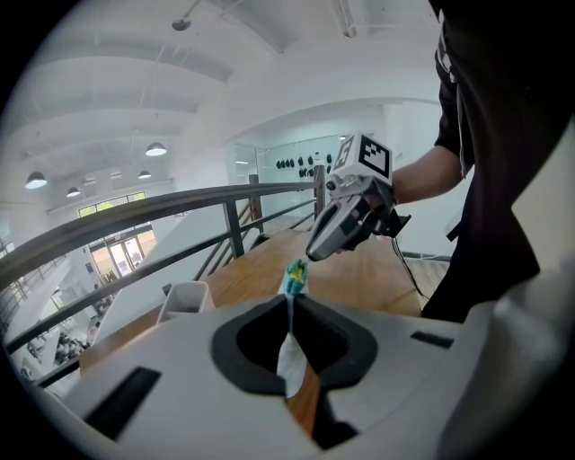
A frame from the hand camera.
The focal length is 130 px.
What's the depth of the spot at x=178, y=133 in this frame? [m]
3.30 metres.
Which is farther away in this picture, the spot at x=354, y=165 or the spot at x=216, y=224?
The spot at x=216, y=224.
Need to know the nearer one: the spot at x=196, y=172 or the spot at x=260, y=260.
The spot at x=260, y=260.
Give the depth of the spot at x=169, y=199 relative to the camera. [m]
0.37 metres.
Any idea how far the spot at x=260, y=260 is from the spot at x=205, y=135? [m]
4.09 metres.
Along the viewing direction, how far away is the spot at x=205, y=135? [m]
2.85 metres.
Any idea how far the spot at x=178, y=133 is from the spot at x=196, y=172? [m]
1.81 metres.
